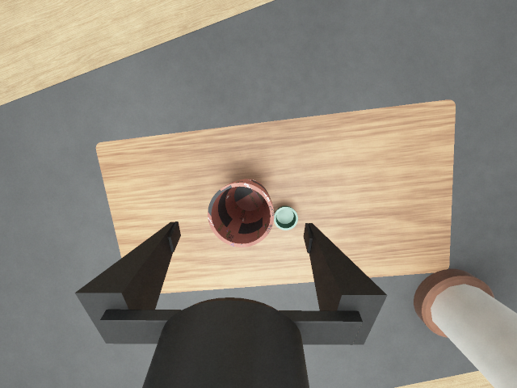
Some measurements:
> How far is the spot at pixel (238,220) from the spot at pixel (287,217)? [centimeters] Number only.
6.9
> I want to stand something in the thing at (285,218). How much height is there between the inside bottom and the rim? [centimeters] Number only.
1.2
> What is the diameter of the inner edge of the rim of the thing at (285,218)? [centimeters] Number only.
2.5
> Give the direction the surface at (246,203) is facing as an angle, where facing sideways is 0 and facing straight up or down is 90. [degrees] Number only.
90
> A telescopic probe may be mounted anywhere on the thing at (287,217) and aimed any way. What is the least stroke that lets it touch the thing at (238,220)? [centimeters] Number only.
1.4
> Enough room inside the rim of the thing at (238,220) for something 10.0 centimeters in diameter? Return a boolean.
False
